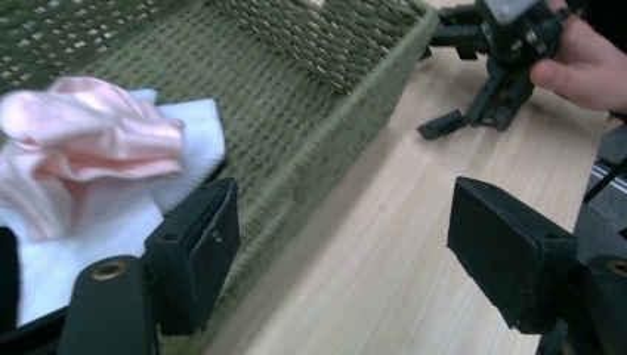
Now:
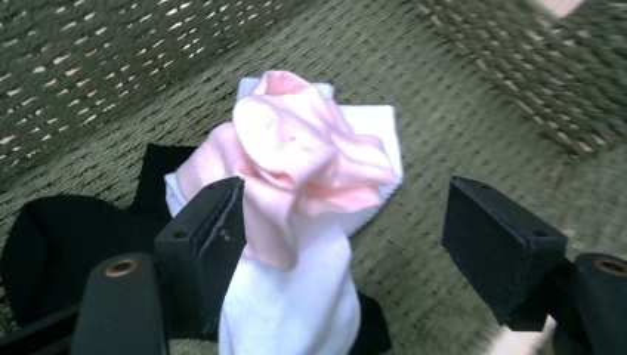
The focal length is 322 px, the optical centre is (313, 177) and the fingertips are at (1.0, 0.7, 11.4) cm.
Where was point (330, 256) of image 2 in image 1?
[138, 224]
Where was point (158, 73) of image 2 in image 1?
out of view
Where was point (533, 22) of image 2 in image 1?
[309, 15]
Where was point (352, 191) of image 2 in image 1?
[149, 163]
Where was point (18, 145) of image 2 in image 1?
out of view
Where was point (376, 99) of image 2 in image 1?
[203, 97]
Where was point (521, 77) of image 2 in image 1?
[322, 60]
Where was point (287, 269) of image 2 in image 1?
[70, 234]
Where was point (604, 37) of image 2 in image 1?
[347, 15]
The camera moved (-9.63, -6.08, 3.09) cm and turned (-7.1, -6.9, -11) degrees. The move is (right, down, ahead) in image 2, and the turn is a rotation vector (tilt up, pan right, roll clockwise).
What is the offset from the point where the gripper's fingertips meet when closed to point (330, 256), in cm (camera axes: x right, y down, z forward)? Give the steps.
In image 1: (138, 224)
Lens distortion: small
With the camera's turn undone = (138, 224) rotated by (7.1, 6.9, 11) degrees = (184, 154)
Parallax in x = 184 − 330 = -146 px
Pixels from centre = 184 − 313 = -129 px
Depth = (focal length × move right − pixels from centre × move ahead) / parallax = (322 × (-9.63) − (-129) × 3.09) / (-146) = (-3100.86 − (-398.61)) / (-146) = -2702.25 / (-146) = 18.5 cm
Right of the camera = (x − centre x) × depth / focal length = (330 − 313) × 18.5 / 322 = 1.0 cm
Down from the camera = (y − centre y) × depth / focal length = (256 − 177) × 18.5 / 322 = 4.5 cm
Offset = (right, down, depth) − fingertips = (1.0, 4.5, 18.5) − (1.0, 0.7, 11.4) = (0.0, 3.8, 7.1) cm
If I closed now, would that point be between the fingertips? no
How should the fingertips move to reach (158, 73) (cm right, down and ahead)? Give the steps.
In image 1: out of view, so can't triangulate
Estimated depth ≈ 23.1 cm
Right of the camera ≈ -11.2 cm
Down from the camera ≈ -7.6 cm
Offset = (right, down, depth) − fingertips = (-11.2, -7.6, 23.1) − (1.0, 0.7, 11.4) = (-12.2, -8.3, 11.7) cm
If I closed now, would that point be between the fingertips? no
